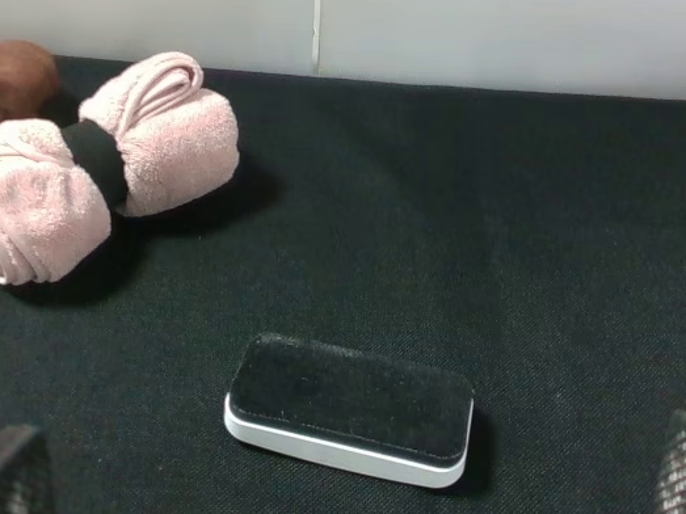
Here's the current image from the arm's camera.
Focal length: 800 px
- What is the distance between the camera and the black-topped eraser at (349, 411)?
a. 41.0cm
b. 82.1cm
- a
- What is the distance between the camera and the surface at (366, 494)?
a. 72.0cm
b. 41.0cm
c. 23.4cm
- b
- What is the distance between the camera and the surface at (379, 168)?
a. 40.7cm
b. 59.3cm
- b
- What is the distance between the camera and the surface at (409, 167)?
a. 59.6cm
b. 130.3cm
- a
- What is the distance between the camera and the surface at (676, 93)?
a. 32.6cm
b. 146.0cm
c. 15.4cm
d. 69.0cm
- d
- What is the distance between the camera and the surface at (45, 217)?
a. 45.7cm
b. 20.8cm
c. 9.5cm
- a
